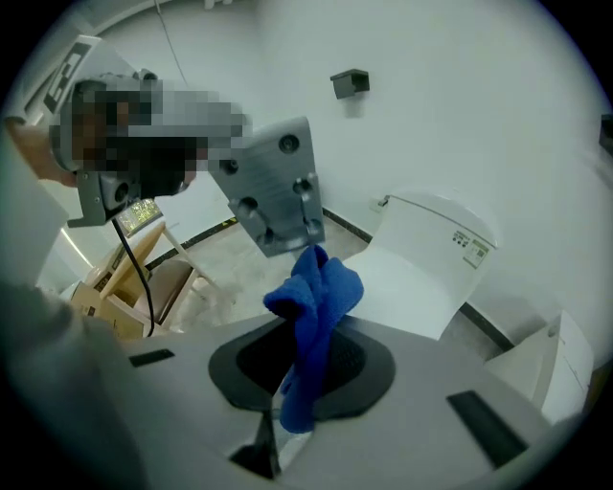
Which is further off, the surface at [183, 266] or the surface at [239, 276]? the surface at [239, 276]
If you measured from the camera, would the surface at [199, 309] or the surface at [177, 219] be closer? the surface at [199, 309]
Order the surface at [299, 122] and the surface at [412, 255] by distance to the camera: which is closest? the surface at [299, 122]
